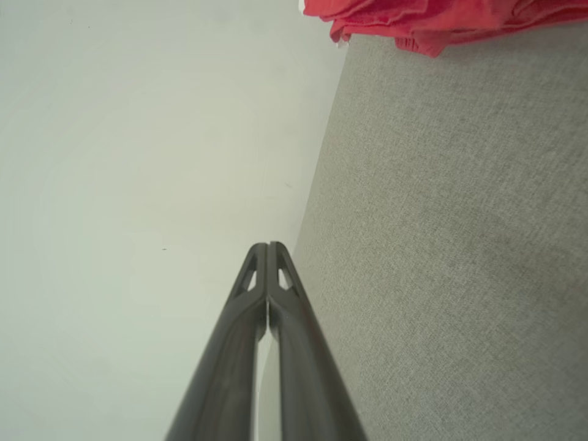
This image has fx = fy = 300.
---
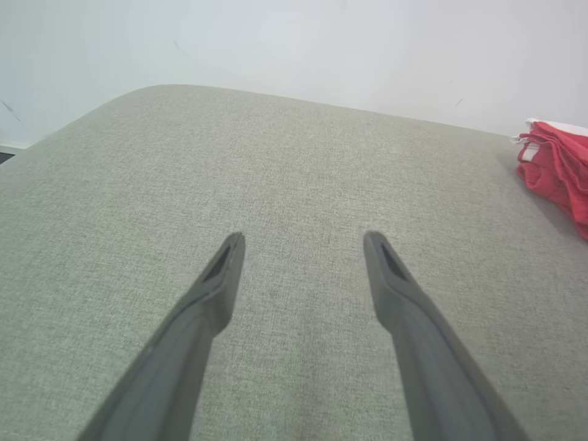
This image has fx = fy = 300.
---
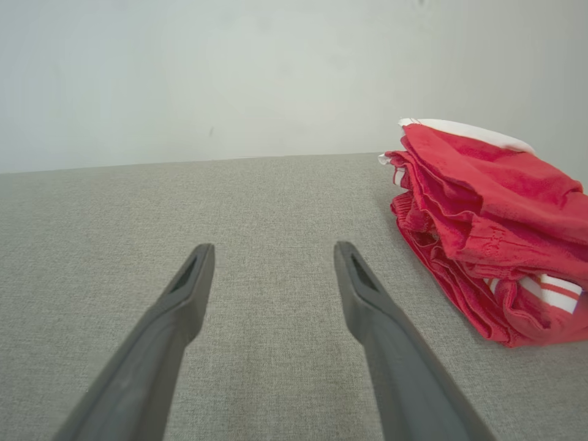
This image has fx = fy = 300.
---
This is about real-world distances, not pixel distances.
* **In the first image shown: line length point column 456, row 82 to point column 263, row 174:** 38.8 centimetres.
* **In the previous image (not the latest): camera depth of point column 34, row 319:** 16.9 centimetres.
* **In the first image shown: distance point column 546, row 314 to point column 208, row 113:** 49.8 centimetres.
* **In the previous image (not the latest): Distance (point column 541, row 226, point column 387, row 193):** 13.9 centimetres.
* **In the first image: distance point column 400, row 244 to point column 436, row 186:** 4.9 centimetres.
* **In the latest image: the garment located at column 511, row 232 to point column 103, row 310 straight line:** 27.2 centimetres.
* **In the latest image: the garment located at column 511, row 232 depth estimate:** 17.1 centimetres.
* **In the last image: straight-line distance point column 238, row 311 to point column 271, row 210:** 12.8 centimetres.
